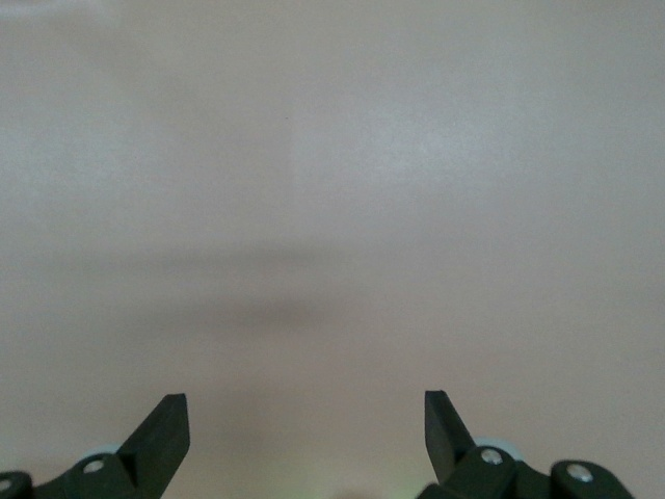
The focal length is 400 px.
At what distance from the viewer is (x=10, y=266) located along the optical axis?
67.8 centimetres

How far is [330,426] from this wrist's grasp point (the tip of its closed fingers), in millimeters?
585

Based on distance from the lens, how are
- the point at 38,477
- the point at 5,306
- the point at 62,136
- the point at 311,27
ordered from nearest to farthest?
the point at 311,27 → the point at 62,136 → the point at 5,306 → the point at 38,477

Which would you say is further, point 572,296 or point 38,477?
point 38,477

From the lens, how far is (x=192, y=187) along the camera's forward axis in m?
0.645

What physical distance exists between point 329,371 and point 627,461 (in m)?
0.531

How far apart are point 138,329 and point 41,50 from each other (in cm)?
46.8

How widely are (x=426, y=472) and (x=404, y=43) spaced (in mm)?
710

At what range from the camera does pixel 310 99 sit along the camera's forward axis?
61.7 cm

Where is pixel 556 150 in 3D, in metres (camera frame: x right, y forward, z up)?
(0.340, 0.613, 0.155)

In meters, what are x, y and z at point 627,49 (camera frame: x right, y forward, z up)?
(0.431, 0.588, 0.297)

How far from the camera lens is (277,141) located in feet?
2.063

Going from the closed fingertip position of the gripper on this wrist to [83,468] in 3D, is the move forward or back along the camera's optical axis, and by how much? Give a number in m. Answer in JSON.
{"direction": "back", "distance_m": 0.060}

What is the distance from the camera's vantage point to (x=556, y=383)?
2.188 feet

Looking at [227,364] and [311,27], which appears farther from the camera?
[227,364]

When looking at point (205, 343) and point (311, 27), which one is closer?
point (311, 27)

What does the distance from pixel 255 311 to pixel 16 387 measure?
0.459 meters

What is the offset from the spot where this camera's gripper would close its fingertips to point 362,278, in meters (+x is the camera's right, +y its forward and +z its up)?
(0.055, 0.491, 0.016)

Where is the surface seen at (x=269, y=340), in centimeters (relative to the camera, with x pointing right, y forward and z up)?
(-11.0, 67.7, -15.0)

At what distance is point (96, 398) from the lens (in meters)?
0.707

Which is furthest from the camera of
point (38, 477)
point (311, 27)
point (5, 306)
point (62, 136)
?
point (38, 477)

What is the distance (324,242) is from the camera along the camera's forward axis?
64.9 centimetres

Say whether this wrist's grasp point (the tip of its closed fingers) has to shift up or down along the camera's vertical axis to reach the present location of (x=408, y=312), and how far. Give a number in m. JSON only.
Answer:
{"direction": "down", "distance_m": 0.041}

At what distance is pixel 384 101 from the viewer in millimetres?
613

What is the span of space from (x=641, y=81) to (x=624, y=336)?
396 millimetres

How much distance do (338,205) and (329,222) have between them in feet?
0.102

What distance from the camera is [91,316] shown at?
68.5cm
